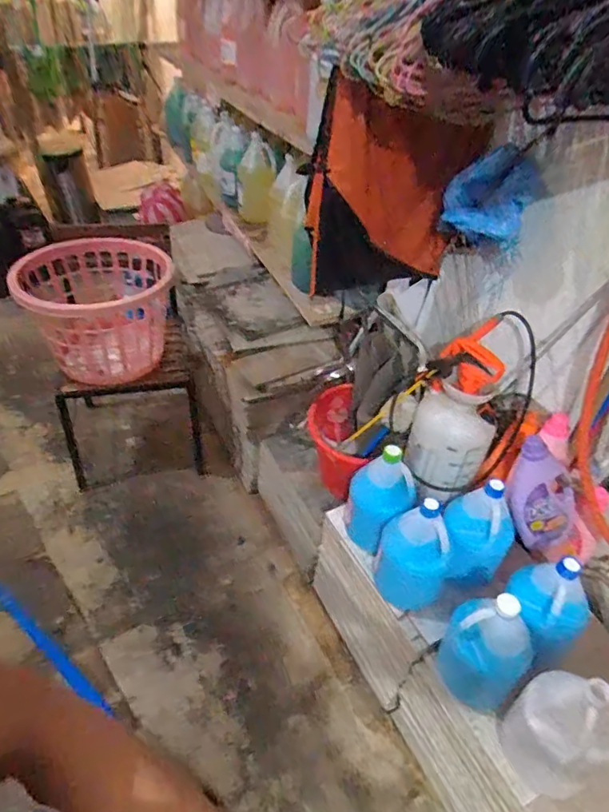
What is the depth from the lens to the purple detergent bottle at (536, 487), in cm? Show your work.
Edge pixels: (526, 439), (558, 542)
Real size across the line of sight: about 23.4 cm
Size in pixels = sqrt((558 - 526)^2 + (542 - 439)^2) = 108 px
Focal length: about 510 px
Depth = focal length * real size / size in pixels = 510 * 23.4 / 108 = 110.5 cm
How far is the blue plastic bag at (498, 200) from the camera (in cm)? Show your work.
Edge pixels: (521, 150), (463, 239)
Real size across the line of sight: about 21.4 cm
Size in pixels = sqrt((521 - 463)^2 + (239 - 150)^2) = 106 px
Depth = focal length * real size / size in pixels = 510 * 21.4 / 106 = 103.0 cm
